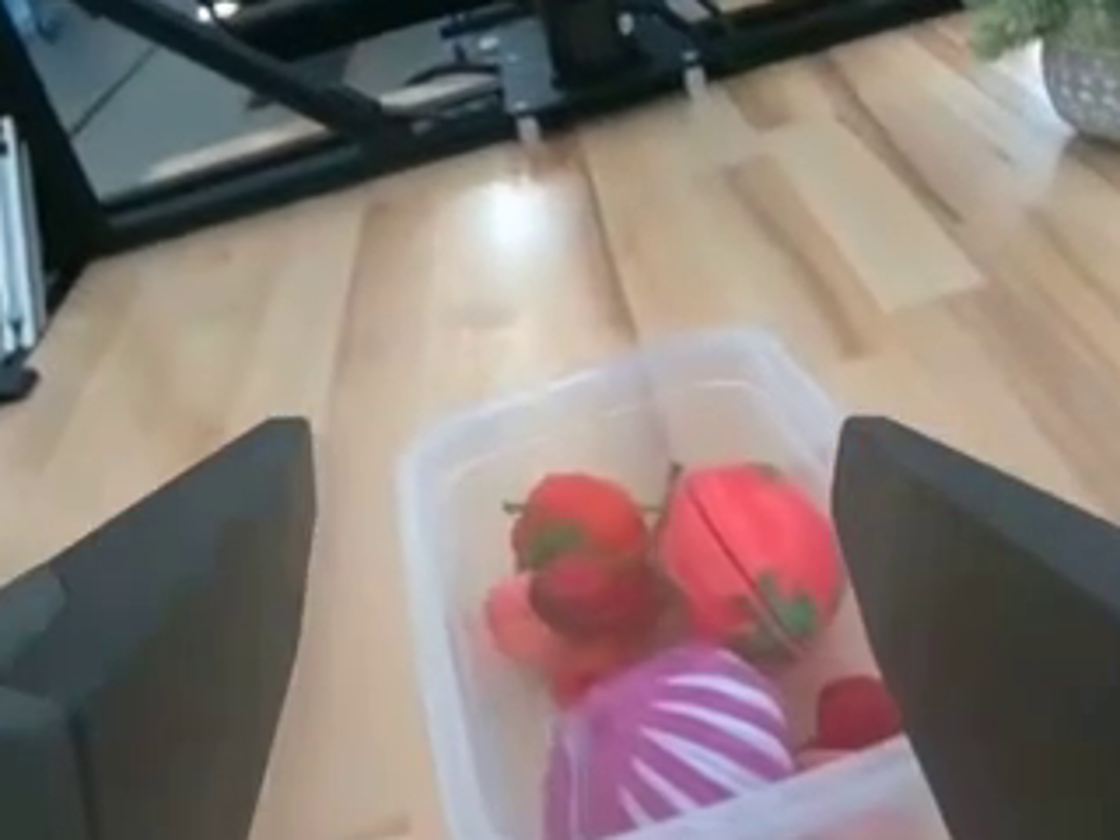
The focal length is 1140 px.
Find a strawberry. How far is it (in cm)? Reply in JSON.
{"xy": [575, 516], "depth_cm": 32.8}
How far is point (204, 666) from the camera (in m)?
0.07
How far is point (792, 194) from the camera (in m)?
0.55
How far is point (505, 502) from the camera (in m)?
0.35
